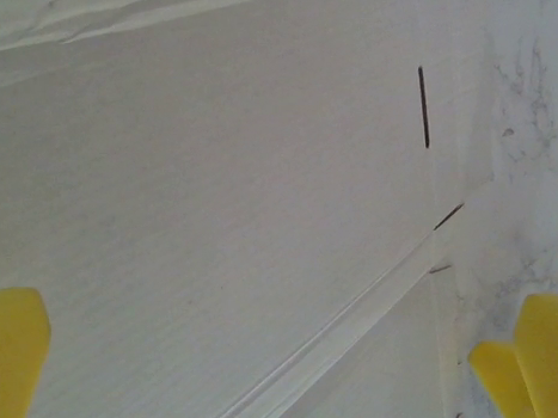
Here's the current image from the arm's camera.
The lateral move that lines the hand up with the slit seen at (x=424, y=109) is 7 centimetres to the right.
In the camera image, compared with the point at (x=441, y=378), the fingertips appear higher.
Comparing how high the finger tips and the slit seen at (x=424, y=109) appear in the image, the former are lower.
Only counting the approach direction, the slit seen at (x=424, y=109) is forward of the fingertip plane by 14 centimetres.
